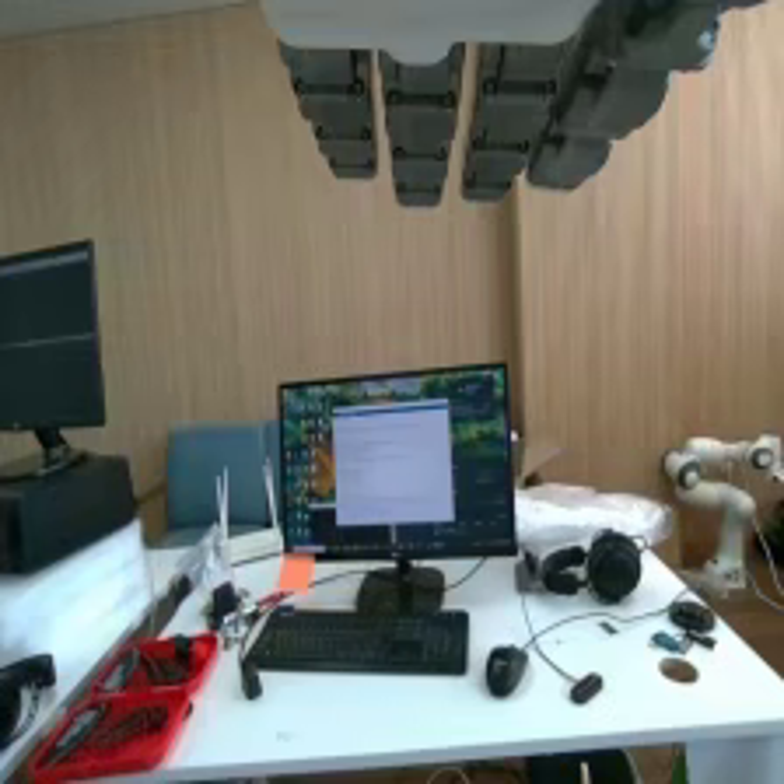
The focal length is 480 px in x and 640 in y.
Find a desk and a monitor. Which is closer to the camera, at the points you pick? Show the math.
Desk: at (551, 719), depth ≈ 76.5 cm
Monitor: at (397, 463), depth ≈ 110.4 cm
Compare the depths: 76.5 < 110.4
Closer to the camera: desk
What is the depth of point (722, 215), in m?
2.54
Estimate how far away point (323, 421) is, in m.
1.14
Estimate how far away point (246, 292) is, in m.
2.69
